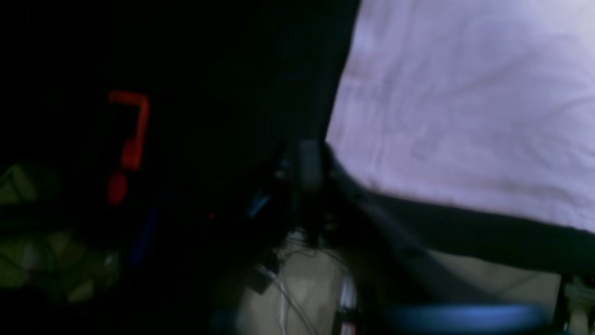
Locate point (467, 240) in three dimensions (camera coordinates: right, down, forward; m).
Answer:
(0.145, 0.061, 0.221)

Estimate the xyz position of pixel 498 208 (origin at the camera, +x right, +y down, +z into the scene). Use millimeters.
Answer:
(176, 34, 225)

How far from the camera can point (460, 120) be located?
23.0cm

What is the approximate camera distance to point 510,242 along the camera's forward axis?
22.4 cm

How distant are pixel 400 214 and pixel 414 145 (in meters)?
0.06

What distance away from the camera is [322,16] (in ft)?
0.75

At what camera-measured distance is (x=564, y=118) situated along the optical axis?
0.24 meters

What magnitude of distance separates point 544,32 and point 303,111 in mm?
259

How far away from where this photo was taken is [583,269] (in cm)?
22.5

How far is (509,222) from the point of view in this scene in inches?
8.87

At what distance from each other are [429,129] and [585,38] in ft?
0.67

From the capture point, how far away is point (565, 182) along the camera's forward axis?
234 millimetres

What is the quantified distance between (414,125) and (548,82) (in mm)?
149

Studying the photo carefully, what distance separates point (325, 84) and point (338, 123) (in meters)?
0.04

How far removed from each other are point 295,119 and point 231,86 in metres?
0.06

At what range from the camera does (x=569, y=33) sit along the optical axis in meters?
0.25

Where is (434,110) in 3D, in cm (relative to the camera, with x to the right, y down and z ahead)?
(12.0, -5.5, 22.9)

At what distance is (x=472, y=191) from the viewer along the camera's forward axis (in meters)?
0.23
